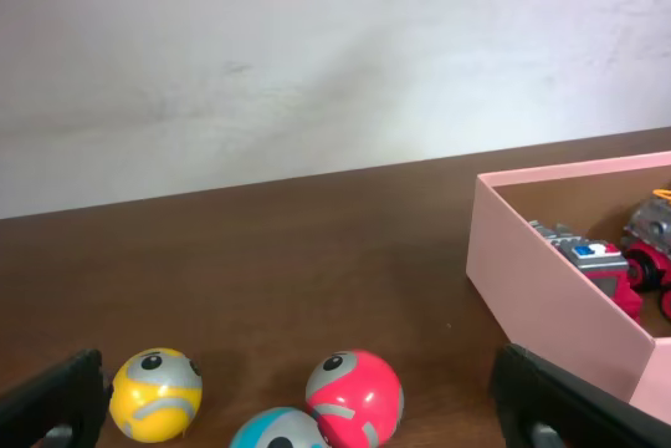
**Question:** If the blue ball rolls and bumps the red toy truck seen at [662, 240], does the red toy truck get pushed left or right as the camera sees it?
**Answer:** right

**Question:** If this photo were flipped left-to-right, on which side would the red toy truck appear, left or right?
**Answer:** left

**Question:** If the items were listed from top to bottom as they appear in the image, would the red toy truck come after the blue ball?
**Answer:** no

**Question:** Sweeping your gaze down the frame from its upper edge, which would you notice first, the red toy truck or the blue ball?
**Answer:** the red toy truck

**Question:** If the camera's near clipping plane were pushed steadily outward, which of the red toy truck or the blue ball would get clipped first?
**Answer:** the blue ball

